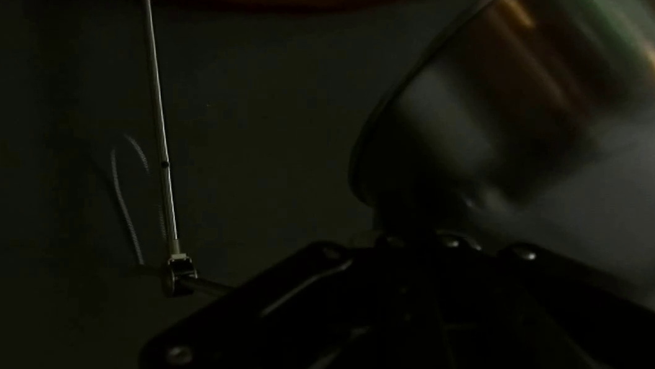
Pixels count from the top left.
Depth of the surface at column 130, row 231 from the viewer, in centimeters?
The surface at column 130, row 231 sits 72.8 cm from the camera.
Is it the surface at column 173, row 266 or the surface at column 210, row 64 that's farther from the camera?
Out of the surface at column 173, row 266 and the surface at column 210, row 64, the one further from the camera is the surface at column 210, row 64.
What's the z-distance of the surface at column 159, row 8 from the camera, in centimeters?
The camera is separated from the surface at column 159, row 8 by 79.5 cm.
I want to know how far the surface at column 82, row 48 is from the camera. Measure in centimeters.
In this image, the depth of the surface at column 82, row 48 is roughly 77.5 cm.
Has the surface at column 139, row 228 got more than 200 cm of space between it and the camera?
No.
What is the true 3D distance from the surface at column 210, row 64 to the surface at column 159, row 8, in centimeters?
The surface at column 210, row 64 and the surface at column 159, row 8 are 13.7 cm apart.
